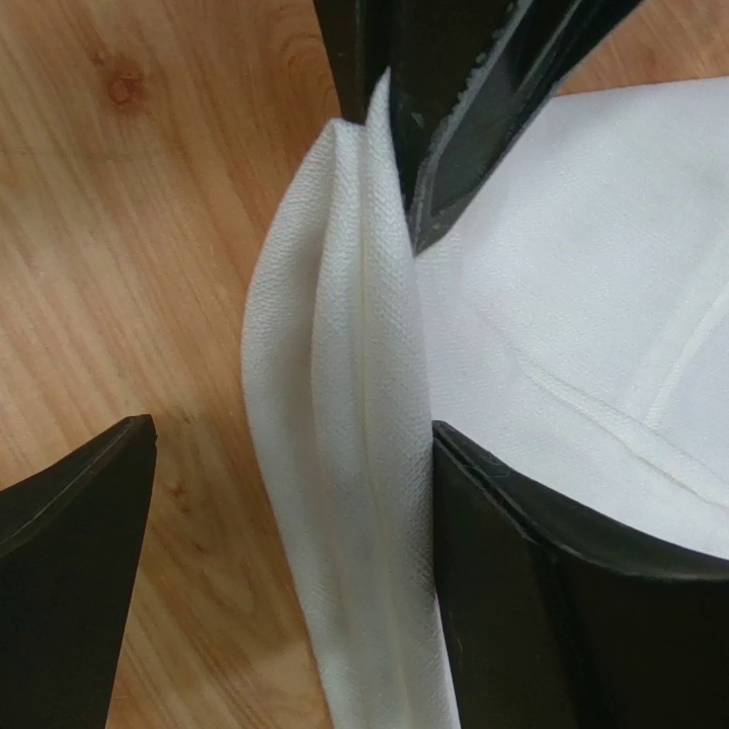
(1) To grab the cloth @ <660, 327>, do I steer left or right?
Solution: right
(2) How far away along the pointing direction is the cloth @ <660, 327> from the gripper fingertips, in metres? Leave out the unit.
Solution: 0.054
